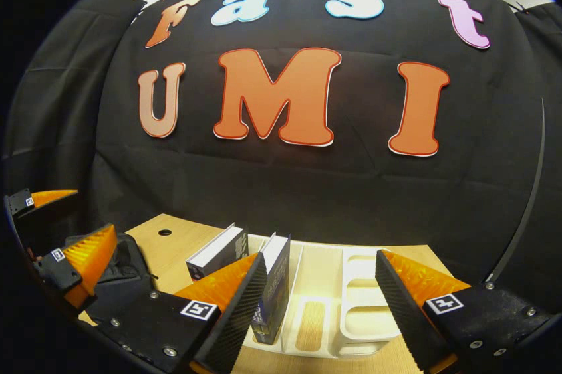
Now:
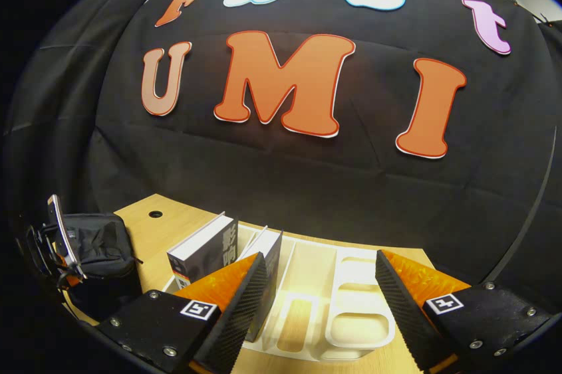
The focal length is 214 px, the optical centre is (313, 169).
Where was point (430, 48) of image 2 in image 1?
[412, 51]
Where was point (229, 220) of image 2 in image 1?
[239, 230]
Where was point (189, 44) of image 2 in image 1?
[182, 66]
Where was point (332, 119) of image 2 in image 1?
[326, 128]
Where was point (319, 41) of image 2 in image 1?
[307, 55]
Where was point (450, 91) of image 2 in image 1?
[435, 91]
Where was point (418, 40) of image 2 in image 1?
[400, 44]
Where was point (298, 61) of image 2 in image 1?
[289, 76]
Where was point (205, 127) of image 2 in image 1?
[206, 146]
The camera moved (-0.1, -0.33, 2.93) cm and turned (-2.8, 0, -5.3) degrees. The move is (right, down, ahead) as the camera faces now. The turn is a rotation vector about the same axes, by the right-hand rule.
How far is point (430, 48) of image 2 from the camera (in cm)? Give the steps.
In image 1: (412, 51)
Lens distortion: too large to triangulate
Depth by eye ~ 39.7 cm
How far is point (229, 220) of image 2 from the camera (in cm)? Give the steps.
In image 1: (239, 230)
Lens distortion: too large to triangulate
Depth by eye ~ 31.8 cm
